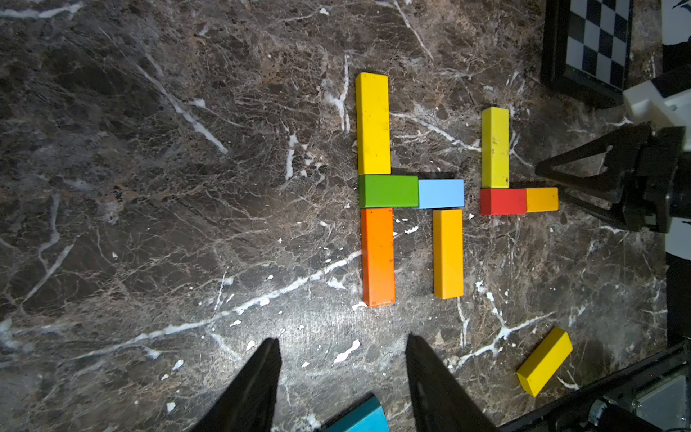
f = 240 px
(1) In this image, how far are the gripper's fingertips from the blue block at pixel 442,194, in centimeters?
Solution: 21.0 cm in a straight line.
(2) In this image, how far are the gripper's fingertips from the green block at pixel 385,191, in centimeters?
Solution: 16.3 cm in a straight line.
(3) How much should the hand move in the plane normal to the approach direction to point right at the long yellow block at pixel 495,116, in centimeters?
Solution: Move the gripper 18.3 cm to the right and 5.2 cm up.
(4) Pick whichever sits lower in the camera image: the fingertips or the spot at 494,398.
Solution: The spot at 494,398 is lower in the camera image.
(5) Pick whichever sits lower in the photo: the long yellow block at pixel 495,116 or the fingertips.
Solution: The fingertips are lower in the photo.
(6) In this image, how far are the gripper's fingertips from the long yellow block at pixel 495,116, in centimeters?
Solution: 30.6 cm in a straight line.
